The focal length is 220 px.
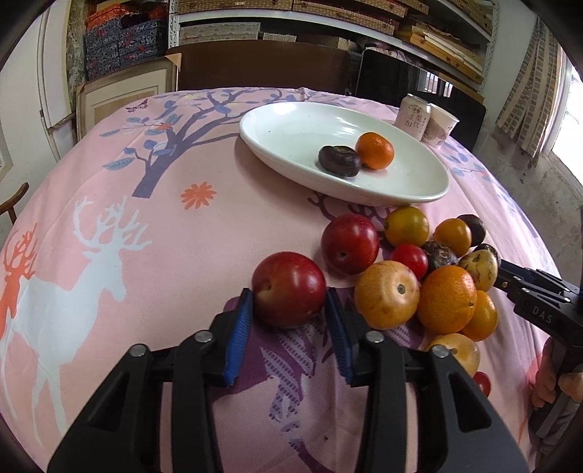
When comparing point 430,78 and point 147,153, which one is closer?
point 147,153

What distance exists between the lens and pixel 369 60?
77.35 inches

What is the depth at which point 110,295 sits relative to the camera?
115 millimetres

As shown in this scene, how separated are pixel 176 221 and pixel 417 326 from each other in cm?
19.9

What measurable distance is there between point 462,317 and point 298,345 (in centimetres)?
10.5

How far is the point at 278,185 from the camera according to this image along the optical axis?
0.205 meters

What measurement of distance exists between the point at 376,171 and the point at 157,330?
0.259 meters

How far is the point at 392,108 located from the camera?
518 millimetres

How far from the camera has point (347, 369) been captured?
0.068 m

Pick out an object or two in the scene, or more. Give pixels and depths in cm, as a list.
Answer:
- round table (109, 203): 16.6 cm
- red plum (289, 289): 10.5 cm

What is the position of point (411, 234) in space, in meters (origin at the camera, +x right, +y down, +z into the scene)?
(0.094, -0.004, 0.154)

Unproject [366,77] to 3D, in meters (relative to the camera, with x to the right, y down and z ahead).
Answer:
(0.961, -1.999, 2.099)

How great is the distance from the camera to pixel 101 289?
0.377 ft

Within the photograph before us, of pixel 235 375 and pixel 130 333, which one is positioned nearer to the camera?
pixel 235 375

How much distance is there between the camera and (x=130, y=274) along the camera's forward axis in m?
0.129

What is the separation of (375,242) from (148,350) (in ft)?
0.445

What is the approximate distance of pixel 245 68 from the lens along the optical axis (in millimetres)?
818

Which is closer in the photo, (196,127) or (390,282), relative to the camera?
(390,282)
